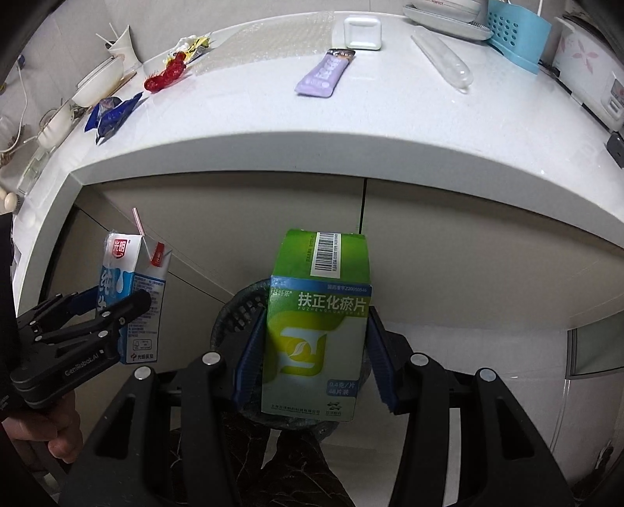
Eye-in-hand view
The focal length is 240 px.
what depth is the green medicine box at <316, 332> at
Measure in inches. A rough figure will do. 4 in or so.
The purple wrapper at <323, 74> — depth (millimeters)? 151 mm, roughly.
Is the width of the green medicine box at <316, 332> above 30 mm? yes
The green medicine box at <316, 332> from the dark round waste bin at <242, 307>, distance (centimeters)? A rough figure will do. It comes to 37 cm.
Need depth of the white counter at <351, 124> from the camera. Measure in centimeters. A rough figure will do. 13 cm.
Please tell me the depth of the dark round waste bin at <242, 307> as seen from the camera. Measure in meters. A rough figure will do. Depth: 0.44 m.
